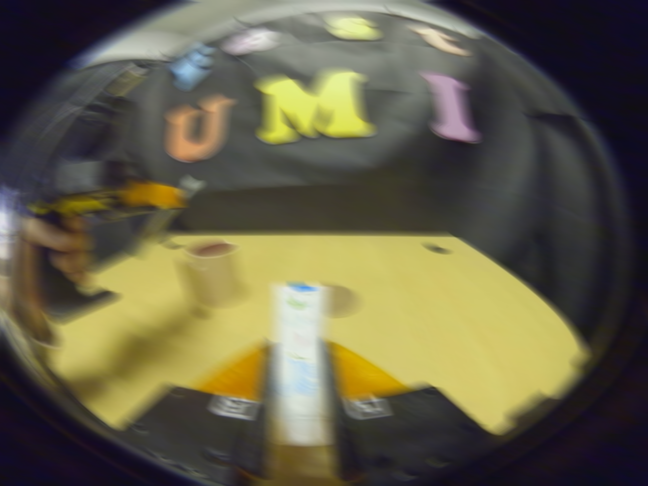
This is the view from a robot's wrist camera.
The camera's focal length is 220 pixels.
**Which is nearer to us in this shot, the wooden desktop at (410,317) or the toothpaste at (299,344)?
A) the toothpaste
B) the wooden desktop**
A

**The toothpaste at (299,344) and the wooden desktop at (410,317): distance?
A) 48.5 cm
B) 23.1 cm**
B

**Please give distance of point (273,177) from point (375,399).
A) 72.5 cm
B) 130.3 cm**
A

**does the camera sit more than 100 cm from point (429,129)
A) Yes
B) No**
B

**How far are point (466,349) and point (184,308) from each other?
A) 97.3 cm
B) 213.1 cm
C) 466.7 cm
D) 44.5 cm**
D

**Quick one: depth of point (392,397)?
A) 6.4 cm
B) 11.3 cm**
A

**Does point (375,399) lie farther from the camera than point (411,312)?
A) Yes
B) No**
B

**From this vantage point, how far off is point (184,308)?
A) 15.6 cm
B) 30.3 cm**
B

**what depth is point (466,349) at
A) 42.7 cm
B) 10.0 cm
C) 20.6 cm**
C

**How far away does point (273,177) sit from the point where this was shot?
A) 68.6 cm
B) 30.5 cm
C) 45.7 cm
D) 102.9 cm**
A

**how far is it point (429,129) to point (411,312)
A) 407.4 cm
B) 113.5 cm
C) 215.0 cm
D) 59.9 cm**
D

